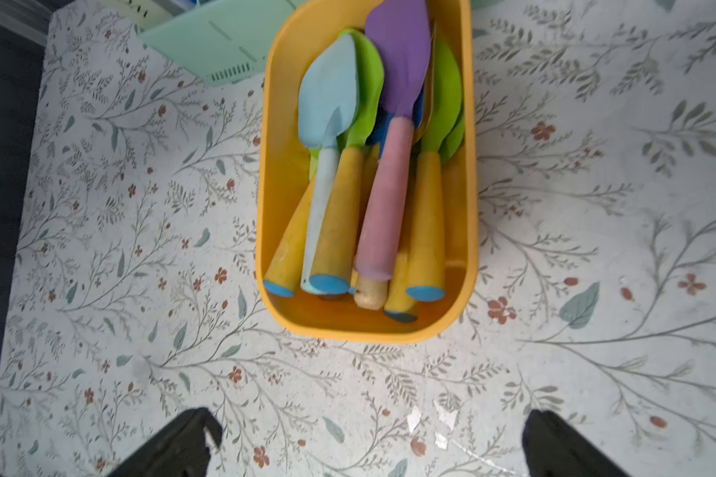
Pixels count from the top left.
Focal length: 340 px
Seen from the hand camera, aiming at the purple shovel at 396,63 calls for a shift up.
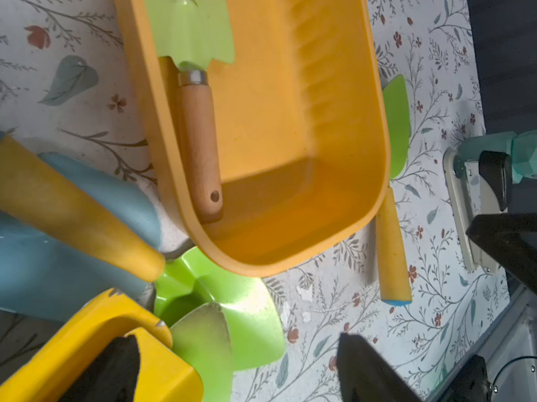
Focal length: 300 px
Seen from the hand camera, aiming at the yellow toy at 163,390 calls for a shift down.
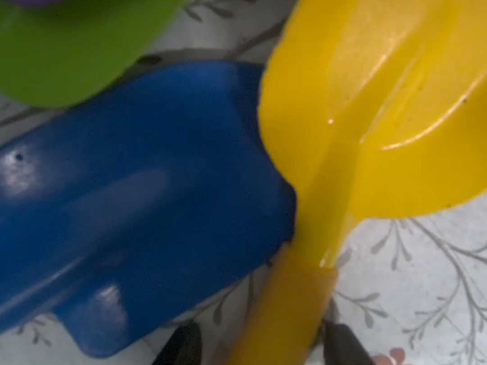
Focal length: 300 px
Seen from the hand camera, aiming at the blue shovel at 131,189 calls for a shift up.
